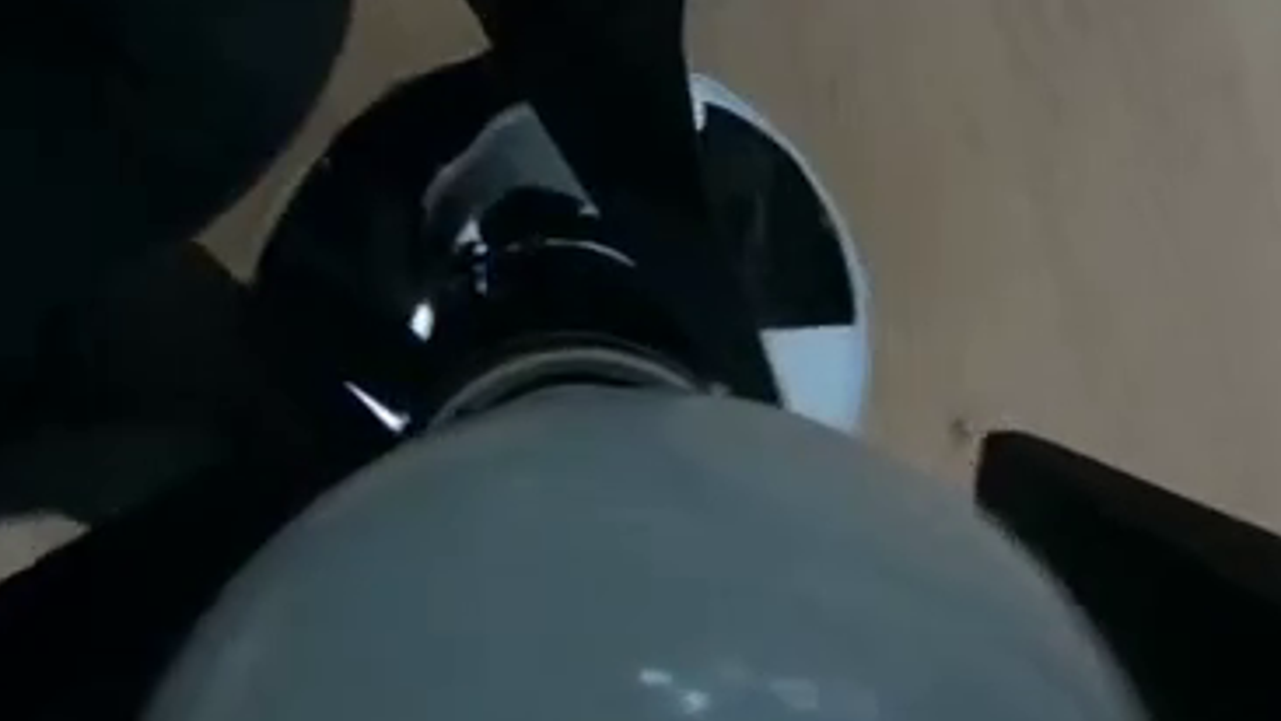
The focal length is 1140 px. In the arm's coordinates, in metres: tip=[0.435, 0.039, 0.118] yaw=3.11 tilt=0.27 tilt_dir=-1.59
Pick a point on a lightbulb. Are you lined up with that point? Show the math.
Lightbulb: pixel (642, 642)
Spot straight below the gripper: (663, 455)
Error right in the picture ≈ -0.006 m
Error up in the picture ≈ 0.004 m
Picture right, in the arm's axes = (cos(yaw), sin(yaw)) = (cos(3.11), sin(3.11)) = (-1.000, 0.032)
Picture up, in the arm's axes = (-sin(yaw), cos(yaw)) = (-0.032, -1.000)
Move = error right × picture right + error up × picture up = -0.006 × (-1.000, 0.032) + 0.004 × (-0.032, -1.000) = (0.006, -0.004) m
New position = tip + move = (0.435, 0.039) + (0.006, -0.004) = (0.441, 0.035) m
Distance to move = √(0.006² + (-0.004)²) = 0.007 m
Lined up (within 0.02 m)? 0.007 < 0.02, so yes
